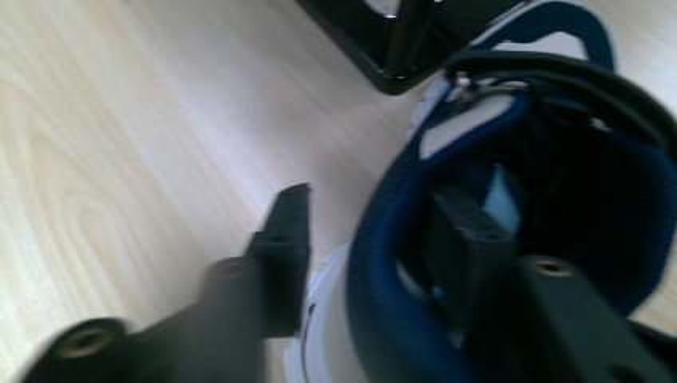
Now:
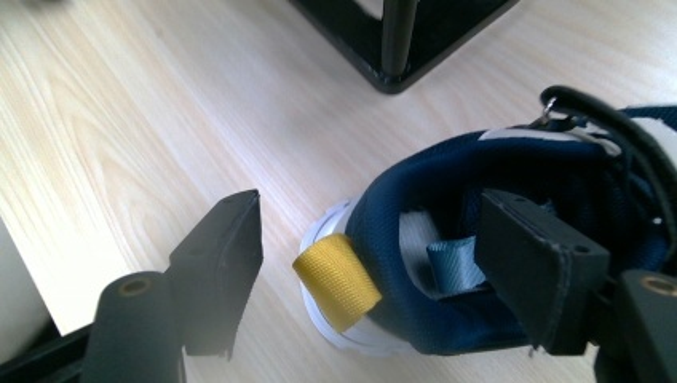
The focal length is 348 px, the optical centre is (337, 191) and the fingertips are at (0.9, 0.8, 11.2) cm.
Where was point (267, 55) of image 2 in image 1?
[255, 39]
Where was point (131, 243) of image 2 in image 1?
[59, 242]
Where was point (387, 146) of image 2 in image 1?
[385, 148]
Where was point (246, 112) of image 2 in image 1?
[225, 97]
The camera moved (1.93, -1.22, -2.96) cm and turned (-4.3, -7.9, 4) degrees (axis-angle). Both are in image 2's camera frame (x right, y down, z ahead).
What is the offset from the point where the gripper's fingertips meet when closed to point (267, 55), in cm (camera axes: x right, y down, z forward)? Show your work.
Match in image 1: (255, 39)
Lens distortion: small
Corrected for the turn = (255, 39) rotated by (4.3, 7.9, -4) degrees = (291, 16)
Parallax in y = 16 - 55 = -39 px
Pixels from centre = 16 - 191 = -175 px
Depth = (focal length * move down - pixels from centre * move ahead) / parallax = (348 * (-1.22) - (-175) * (-2.96)) / (-39) = (-424.56 - 518) / (-39) = -942.56 / (-39) = 24.2 cm
Right of the camera = (x - centre x) * depth / focal length = (267 - 337) * 24.2 / 348 = -4.9 cm
Down from the camera = (y - centre y) * depth / focal length = (55 - 191) * 24.2 / 348 = -9.5 cm
Offset = (right, down, depth) - fingertips = (-4.9, -9.5, 24.2) - (0.9, 0.8, 11.2) = (-5.8, -10.3, 13.0) cm
Between the fingers? no
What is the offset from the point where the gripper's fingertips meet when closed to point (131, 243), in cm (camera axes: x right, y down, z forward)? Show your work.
Match in image 1: (59, 242)
Lens distortion: small
Corrected for the turn = (59, 242) rotated by (4.3, 7.9, -4) degrees = (135, 228)
Parallax in y = 228 - 243 = -15 px
Pixels from centre = 228 - 191 = 37 px
Depth = (focal length * move down - pixels from centre * move ahead) / parallax = (348 * (-1.22) - 37 * (-2.96)) / (-15) = (-424.56 - (-109.52)) / (-15) = -315.04 / (-15) = 21.0 cm
Right of the camera = (x - centre x) * depth / focal length = (131 - 337) * 21.0 / 348 = -12.4 cm
Down from the camera = (y - centre y) * depth / focal length = (243 - 191) * 21.0 / 348 = 3.1 cm
Offset = (right, down, depth) - fingertips = (-12.4, 3.1, 21.0) - (0.9, 0.8, 11.2) = (-13.3, 2.3, 9.8) cm
Between the fingers? no
